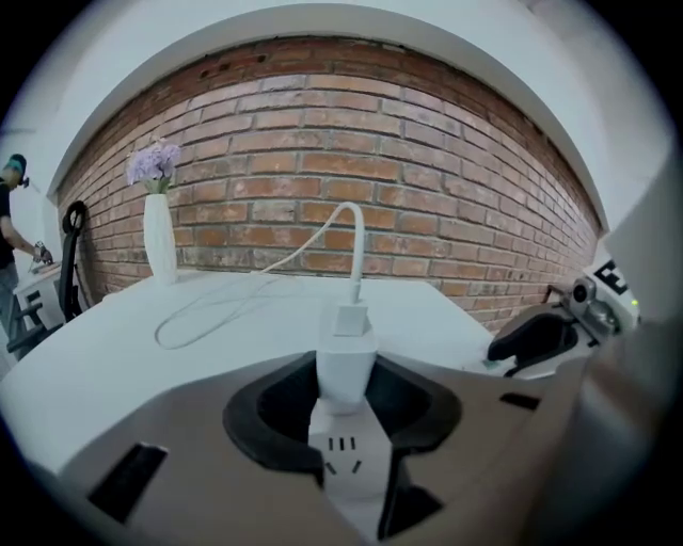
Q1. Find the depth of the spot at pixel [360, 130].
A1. 12.2 inches

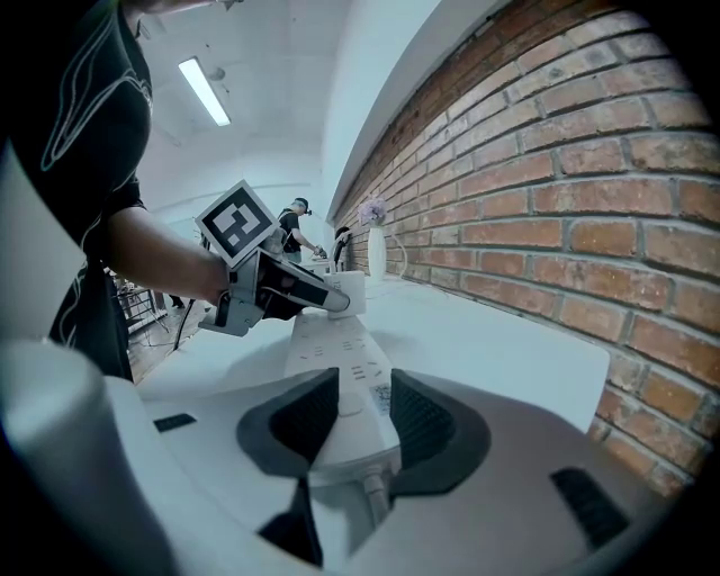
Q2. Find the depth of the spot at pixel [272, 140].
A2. 88.9 inches

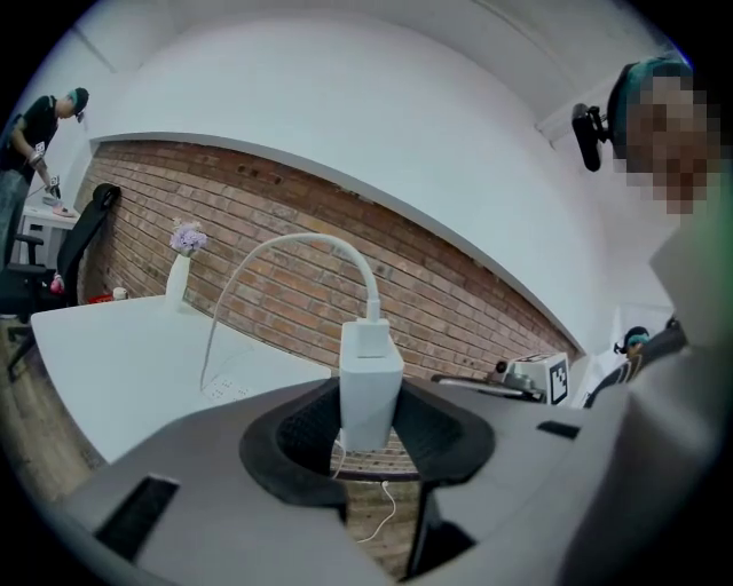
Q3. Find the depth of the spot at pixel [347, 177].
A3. 20.9 inches

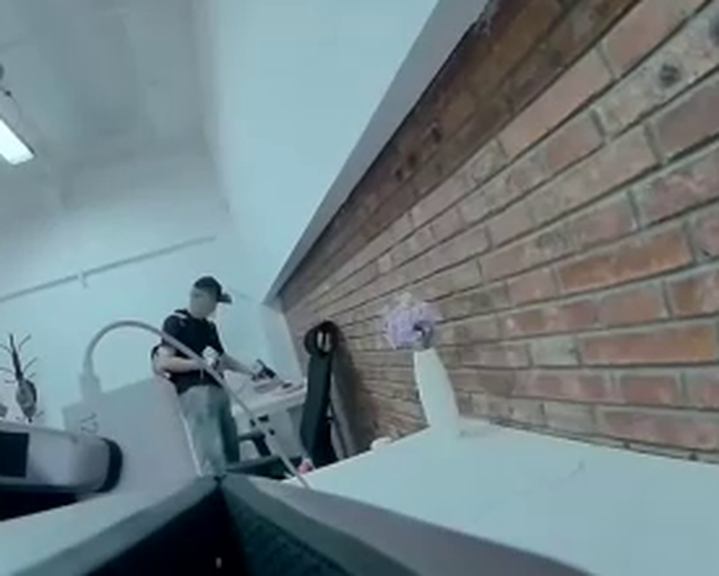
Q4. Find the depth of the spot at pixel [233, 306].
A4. 124.1 inches

